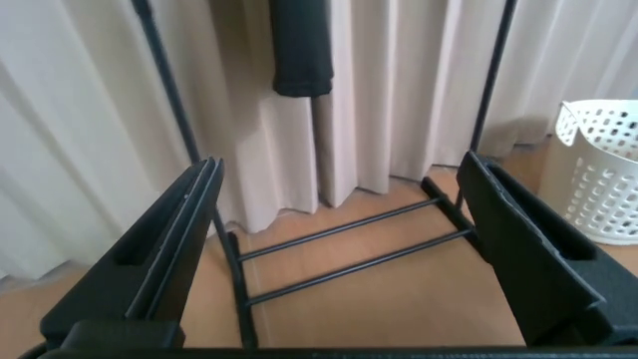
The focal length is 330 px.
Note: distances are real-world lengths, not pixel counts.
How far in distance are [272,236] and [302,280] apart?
0.210 m

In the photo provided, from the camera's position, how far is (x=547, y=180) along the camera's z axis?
105.4 cm

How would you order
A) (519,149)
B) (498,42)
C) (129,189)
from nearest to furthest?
(498,42)
(129,189)
(519,149)

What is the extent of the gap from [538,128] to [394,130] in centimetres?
68.4

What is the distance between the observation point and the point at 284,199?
3.882 ft

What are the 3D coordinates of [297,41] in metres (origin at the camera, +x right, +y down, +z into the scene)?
(-0.021, -0.158, 0.374)

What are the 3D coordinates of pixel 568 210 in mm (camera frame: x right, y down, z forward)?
(786, 99, 1001)

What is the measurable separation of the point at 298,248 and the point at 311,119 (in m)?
0.431

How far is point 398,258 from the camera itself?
3.386 feet

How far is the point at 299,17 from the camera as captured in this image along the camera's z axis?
1.194ft

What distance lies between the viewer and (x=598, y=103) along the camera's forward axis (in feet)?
3.513

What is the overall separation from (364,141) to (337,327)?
0.592 m

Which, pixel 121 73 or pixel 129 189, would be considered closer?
pixel 121 73

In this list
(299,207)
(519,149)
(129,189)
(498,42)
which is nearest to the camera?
(498,42)

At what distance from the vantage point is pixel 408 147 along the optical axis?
120.3cm

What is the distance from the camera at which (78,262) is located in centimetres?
109.5

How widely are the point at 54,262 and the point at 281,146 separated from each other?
0.843 meters

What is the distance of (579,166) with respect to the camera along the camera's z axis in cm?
90.6

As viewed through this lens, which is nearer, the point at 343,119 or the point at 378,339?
the point at 378,339

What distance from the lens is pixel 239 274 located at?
0.969 meters

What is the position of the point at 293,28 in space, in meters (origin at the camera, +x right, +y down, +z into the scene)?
(-0.025, -0.171, 0.369)

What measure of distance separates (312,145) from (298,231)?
0.320m
